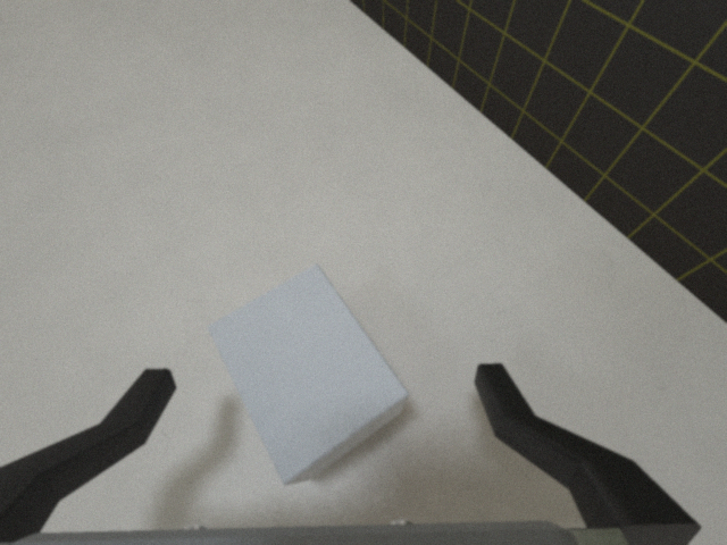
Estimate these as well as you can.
- fingertip-to-point (515, 249) lateral offset: right 3.7 in
- point (562, 363) depth estimate: 6.5 in
- wrist image vertical delta from the tool axis to point (515, 249): up 0.1 in
- point (699, 303) distance (gripper tips): 7.4 in
